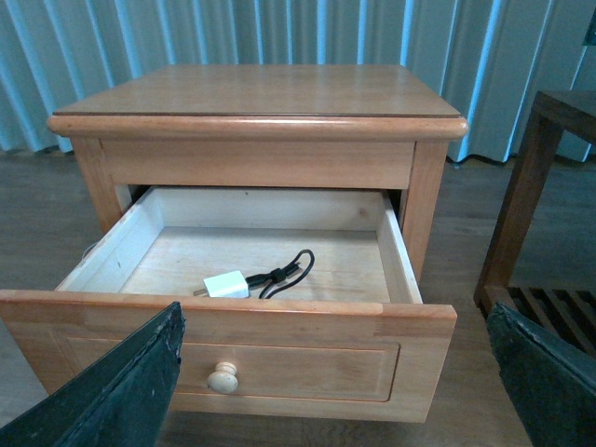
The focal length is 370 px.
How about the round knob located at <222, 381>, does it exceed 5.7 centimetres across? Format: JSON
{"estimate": false}
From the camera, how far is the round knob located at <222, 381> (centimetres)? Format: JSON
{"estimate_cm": 30.6}
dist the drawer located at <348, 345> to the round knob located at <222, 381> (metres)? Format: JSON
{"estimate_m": 0.109}
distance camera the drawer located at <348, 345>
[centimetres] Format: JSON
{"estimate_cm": 30.1}
